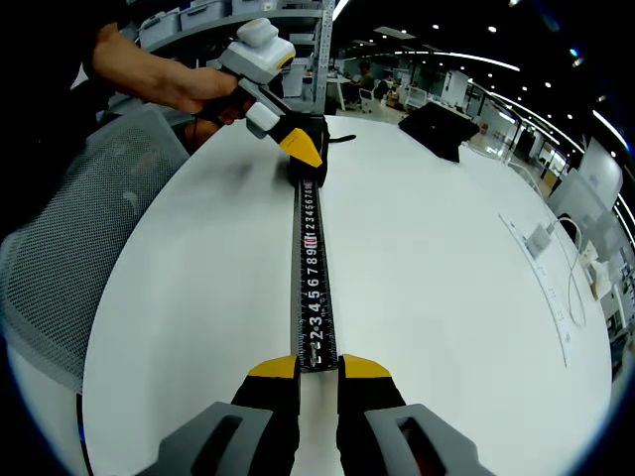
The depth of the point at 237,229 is 20 centimeters.
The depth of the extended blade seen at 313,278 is 15 centimeters.
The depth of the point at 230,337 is 13 centimeters.
